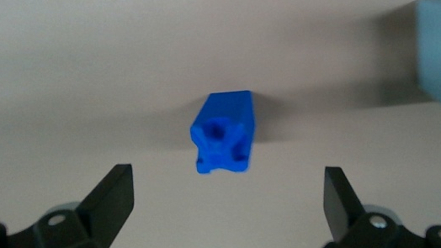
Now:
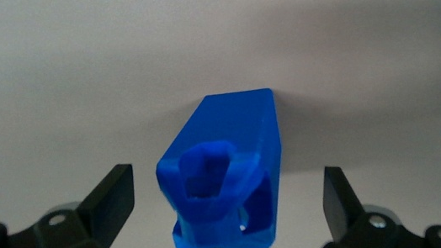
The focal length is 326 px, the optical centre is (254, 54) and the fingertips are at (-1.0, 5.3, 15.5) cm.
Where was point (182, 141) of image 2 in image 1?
[202, 117]
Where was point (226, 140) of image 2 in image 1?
[226, 117]
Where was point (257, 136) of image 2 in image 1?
[242, 115]
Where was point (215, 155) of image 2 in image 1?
[219, 124]
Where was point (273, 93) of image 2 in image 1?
[251, 94]
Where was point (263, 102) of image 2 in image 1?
[245, 98]
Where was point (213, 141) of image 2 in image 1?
[219, 117]
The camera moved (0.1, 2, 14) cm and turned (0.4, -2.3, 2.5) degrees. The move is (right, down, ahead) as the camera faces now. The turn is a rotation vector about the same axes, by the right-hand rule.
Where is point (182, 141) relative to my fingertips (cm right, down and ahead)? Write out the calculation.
Same point in image 1: (202, 117)
Lens distortion: small
Without the rotation = (202, 117) rotated by (-0.4, 2.3, -2.5) degrees = (218, 121)
Disparity in x = 218 - 182 = 36 px
Pixels from centre = 218 - 254 = -36 px
Depth = (focal length * move right - pixels from centre * move ahead) / disparity = (326 * 0.1 - (-36) * 14) / 36 = (32.6 - (-504)) / 36 = 536.6 / 36 = 14.9 cm
Right of the camera = (x - centre x) * depth / focal length = (182 - 254) * 14.9 / 326 = -3.3 cm
Down from the camera = (y - centre y) * depth / focal length = (141 - 54) * 14.9 / 326 = 4.0 cm
From the fingertips = (right, down, depth) - fingertips = (-3.3, 4.0, 14.9) - (-1.0, 5.3, 15.5) = (-2.3, -1.3, -0.6) cm
Is that point where the fingertips would close? maybe
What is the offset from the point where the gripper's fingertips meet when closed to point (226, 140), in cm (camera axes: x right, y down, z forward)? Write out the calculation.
Same point in image 1: (226, 117)
Lens distortion: small
Without the rotation = (226, 117) rotated by (-0.4, 2.3, -2.5) degrees = (242, 120)
Disparity in y = 120 - 140 = -20 px
Pixels from centre = 120 - 54 = 66 px
Depth = (focal length * move down - pixels from centre * move ahead) / disparity = (326 * 2 - 66 * 14) / (-20) = (652 - 924) / (-20) = -272 / (-20) = 13.6 cm
Right of the camera = (x - centre x) * depth / focal length = (226 - 254) * 13.6 / 326 = -1.2 cm
Down from the camera = (y - centre y) * depth / focal length = (140 - 54) * 13.6 / 326 = 3.6 cm
From the fingertips = (right, down, depth) - fingertips = (-1.2, 3.6, 13.6) - (-1.0, 5.3, 15.5) = (-0.2, -1.7, -1.9) cm
Is that point where the fingertips would close? no
